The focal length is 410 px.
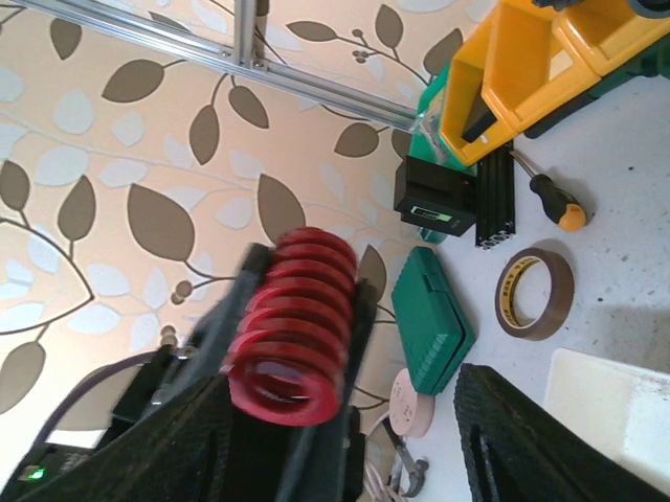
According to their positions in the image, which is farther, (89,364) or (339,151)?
(339,151)

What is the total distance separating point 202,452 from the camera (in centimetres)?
8.5

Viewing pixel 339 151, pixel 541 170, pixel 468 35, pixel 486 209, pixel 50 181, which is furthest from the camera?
pixel 339 151

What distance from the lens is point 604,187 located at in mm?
387

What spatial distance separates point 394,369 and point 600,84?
540mm

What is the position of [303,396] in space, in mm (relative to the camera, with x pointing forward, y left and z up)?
(104, 7, -38)

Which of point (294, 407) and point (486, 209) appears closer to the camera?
point (294, 407)

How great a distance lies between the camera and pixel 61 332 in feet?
2.041

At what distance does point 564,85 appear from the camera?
42.1cm

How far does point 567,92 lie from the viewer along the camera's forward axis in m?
0.423

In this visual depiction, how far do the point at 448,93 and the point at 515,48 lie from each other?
0.123 m

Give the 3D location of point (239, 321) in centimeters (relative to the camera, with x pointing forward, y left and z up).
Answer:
(12.1, 2.8, -2.1)

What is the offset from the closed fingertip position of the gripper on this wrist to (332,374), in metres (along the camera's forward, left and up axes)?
(0.005, 0.001, 0.002)

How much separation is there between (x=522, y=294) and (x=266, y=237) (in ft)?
1.408

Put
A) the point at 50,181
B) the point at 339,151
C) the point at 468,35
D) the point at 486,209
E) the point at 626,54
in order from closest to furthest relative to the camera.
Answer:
the point at 626,54 → the point at 486,209 → the point at 468,35 → the point at 50,181 → the point at 339,151

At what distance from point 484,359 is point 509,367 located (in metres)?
0.050

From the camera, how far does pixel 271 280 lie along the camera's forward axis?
11.9 centimetres

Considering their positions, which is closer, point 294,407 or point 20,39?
point 294,407

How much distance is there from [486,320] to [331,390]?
467 mm

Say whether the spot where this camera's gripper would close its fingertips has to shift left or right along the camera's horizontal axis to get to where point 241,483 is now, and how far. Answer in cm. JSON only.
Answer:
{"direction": "left", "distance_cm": 3.3}

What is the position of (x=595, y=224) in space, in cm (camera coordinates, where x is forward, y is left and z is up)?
(38.7, -25.3, 2.4)

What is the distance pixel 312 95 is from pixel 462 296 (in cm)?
46.1

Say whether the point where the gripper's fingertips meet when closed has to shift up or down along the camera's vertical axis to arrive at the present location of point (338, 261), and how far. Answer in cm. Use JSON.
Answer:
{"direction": "up", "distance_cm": 2.9}

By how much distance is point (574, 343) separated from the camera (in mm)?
376

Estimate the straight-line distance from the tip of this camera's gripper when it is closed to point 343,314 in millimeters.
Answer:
27

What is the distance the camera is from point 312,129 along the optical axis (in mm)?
772

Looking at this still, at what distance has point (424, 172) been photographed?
1.963 ft
